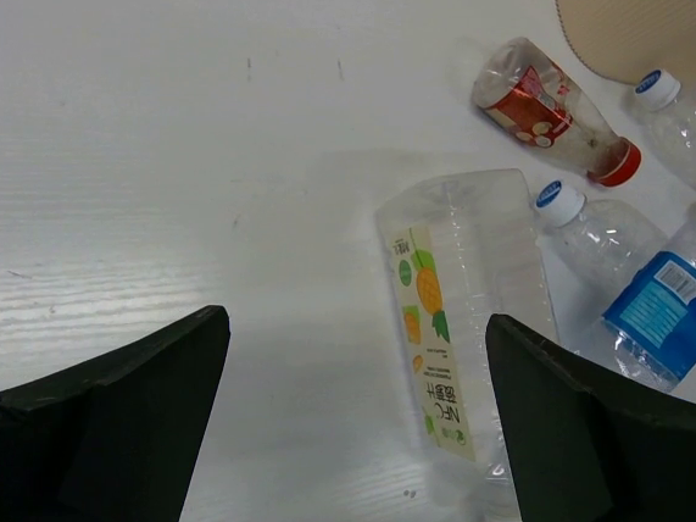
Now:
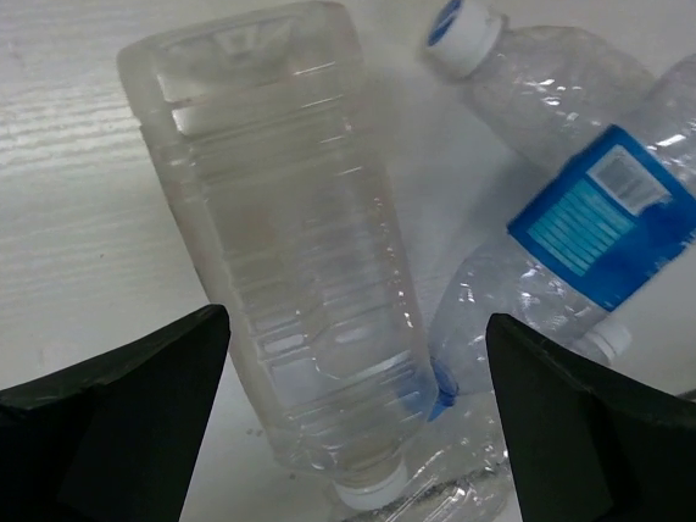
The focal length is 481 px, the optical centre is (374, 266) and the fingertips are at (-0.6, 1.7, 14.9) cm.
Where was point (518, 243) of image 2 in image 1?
[613, 324]
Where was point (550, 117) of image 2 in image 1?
[615, 254]
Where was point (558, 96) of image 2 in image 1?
[620, 240]
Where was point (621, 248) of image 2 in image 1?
[680, 329]
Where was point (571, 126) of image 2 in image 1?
[627, 261]
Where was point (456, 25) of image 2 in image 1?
[559, 195]
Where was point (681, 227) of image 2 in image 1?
out of view
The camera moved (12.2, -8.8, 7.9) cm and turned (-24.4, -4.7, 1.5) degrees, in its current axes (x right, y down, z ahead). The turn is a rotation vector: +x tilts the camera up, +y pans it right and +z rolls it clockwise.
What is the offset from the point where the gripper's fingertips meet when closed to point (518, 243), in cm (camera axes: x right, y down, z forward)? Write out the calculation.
Match in image 1: (613, 324)
Lens distortion: small
With the camera's turn undone = (613, 324) rotated by (24.4, 4.7, -1.5) degrees = (676, 104)
Shift in x = 676 - 518 = 158 px
Pixels from centre = 676 - 374 = 302 px
Depth = (focal length * move right - pixels from centre * move ahead) / shift = (481 * 12.2 - 302 * 7.9) / 158 = (5868.2 - 2385.8) / 158 = 3482.4 / 158 = 22.0 cm
Right of the camera = (x - centre x) * depth / focal length = (518 - 374) * 22.0 / 481 = 6.6 cm
Down from the camera = (y - centre y) * depth / focal length = (243 - 266) * 22.0 / 481 = -1.1 cm
Offset = (right, down, depth) - fingertips = (6.6, -1.1, 22.0) - (-0.6, 1.7, 14.9) = (7.2, -2.8, 7.1) cm
Would the fingertips close on that exact spot? no
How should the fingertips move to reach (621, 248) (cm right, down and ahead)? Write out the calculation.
Match in image 1: (680, 329)
Lens distortion: small
With the camera's turn undone = (680, 329) rotated by (24.4, 4.7, -1.5) degrees = (752, 107)
Shift in y = 107 - 248 = -141 px
Pixels from centre = 107 - 266 = -159 px
Depth = (focal length * move down - pixels from centre * move ahead) / shift = (481 * (-8.8) - (-159) * 7.9) / (-141) = (-4232.8 - (-1256.1)) / (-141) = -2976.7 / (-141) = 21.1 cm
Right of the camera = (x - centre x) * depth / focal length = (621 - 374) * 21.1 / 481 = 10.8 cm
Down from the camera = (y - centre y) * depth / focal length = (248 - 266) * 21.1 / 481 = -0.8 cm
Offset = (right, down, depth) - fingertips = (10.8, -0.8, 21.1) - (-0.6, 1.7, 14.9) = (11.4, -2.5, 6.2) cm
Would the fingertips close on that exact spot? no
